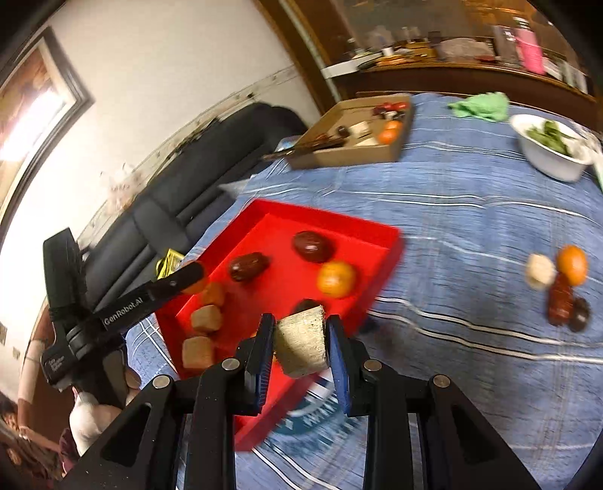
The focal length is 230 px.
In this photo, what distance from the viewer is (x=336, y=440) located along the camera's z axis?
12.7 centimetres

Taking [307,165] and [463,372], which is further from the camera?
[307,165]

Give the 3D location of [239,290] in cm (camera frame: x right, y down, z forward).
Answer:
(-7.3, 3.7, 28.0)

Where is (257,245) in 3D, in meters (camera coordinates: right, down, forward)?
(-0.056, -0.021, 0.322)

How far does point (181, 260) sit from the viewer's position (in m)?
0.842

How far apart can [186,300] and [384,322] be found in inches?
10.80

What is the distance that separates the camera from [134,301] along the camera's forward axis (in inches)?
5.04

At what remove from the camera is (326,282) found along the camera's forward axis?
198mm

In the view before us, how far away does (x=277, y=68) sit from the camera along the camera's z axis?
1.155 metres

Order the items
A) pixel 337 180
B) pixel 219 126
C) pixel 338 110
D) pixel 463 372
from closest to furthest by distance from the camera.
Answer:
pixel 463 372, pixel 337 180, pixel 338 110, pixel 219 126

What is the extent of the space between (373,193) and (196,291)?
24.6 centimetres

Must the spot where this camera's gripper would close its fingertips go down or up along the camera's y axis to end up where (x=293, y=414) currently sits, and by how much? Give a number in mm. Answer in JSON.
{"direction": "down", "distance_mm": 87}

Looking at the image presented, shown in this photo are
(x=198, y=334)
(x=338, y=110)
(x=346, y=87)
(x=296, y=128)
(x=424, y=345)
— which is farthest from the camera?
(x=296, y=128)

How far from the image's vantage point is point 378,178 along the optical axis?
29.8 centimetres

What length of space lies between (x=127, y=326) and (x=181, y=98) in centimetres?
142.7

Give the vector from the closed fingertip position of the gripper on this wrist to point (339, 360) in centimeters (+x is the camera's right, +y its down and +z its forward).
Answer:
(1.4, 0.1, -5.0)

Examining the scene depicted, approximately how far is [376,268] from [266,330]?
0.358ft

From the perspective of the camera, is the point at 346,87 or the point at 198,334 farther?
the point at 346,87

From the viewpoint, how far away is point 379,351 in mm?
162

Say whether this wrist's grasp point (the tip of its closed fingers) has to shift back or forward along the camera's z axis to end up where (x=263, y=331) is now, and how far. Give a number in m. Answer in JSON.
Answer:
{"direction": "back", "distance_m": 0.032}

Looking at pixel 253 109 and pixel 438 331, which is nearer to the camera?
pixel 438 331

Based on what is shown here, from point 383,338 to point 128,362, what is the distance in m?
0.354

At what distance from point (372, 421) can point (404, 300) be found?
0.143m

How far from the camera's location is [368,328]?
0.179m

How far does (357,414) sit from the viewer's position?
0.062 metres

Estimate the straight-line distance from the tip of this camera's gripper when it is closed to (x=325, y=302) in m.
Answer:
0.087

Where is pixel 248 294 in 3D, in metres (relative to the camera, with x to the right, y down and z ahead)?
(-0.058, 0.040, 0.267)
